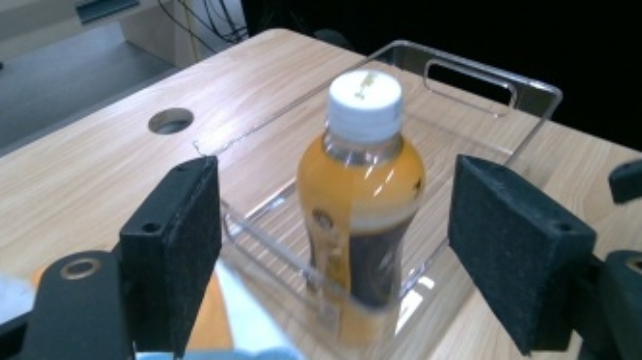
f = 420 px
What's the distance to the white bottle cap from the camera position? Give it in inches. Digits only.
6.3
Does the white bottle cap have a width larger than 0.7 inches?
Yes.
